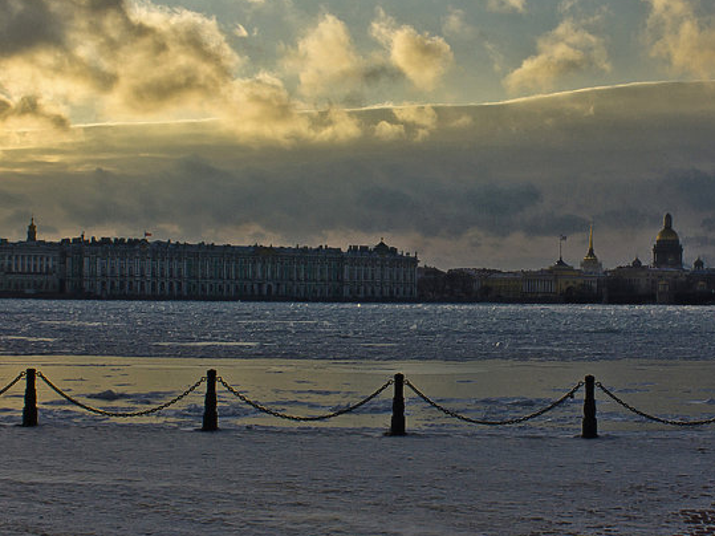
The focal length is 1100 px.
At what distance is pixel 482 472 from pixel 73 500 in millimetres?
4291

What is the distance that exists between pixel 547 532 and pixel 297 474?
3.63 metres

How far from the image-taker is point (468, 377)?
28520mm

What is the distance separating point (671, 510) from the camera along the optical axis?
10204mm

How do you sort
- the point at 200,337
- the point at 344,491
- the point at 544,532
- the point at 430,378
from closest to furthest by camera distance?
the point at 544,532 < the point at 344,491 < the point at 430,378 < the point at 200,337

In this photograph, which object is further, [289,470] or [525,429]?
[525,429]

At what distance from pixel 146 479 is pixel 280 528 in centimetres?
293

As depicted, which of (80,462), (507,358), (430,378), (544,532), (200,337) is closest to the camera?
(544,532)

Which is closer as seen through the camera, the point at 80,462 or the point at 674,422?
the point at 80,462

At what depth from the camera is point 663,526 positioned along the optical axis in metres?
9.52

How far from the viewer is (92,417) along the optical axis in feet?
59.8

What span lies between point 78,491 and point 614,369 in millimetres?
22654

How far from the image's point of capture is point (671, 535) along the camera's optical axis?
9171mm

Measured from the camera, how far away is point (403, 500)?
1065 centimetres

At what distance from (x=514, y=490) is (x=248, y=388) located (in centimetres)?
1404

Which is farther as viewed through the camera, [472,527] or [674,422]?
[674,422]

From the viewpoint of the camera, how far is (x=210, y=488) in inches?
446

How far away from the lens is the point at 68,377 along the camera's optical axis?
27704 millimetres

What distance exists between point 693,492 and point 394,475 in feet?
10.4

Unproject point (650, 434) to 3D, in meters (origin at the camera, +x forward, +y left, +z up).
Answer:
(15.89, -4.27, -2.43)

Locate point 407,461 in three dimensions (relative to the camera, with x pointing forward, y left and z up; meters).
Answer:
(13.14, -0.61, -2.26)

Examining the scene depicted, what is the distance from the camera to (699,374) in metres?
29.2

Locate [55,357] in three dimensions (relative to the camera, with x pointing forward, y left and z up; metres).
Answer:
(36.27, 9.42, -2.77)
